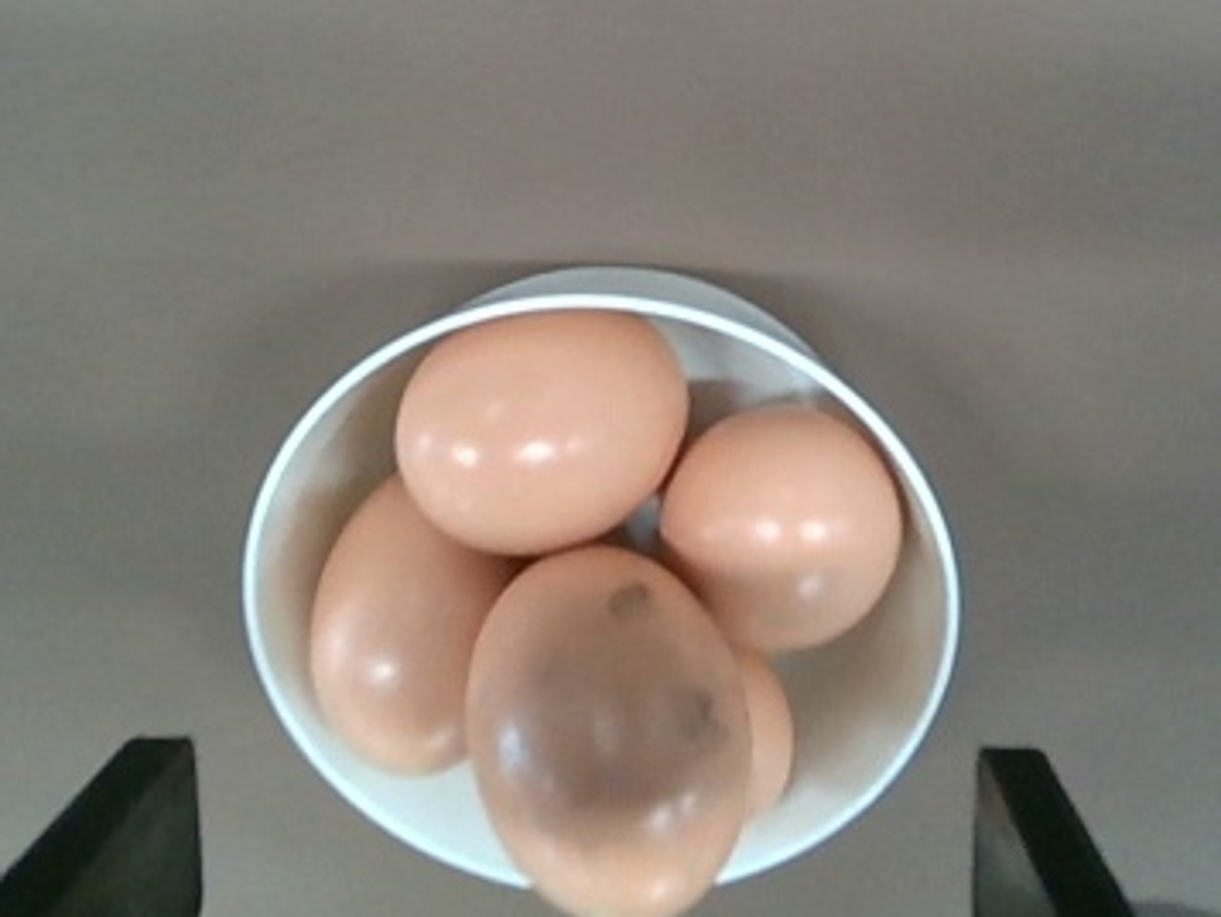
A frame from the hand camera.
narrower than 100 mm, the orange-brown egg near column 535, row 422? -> Yes
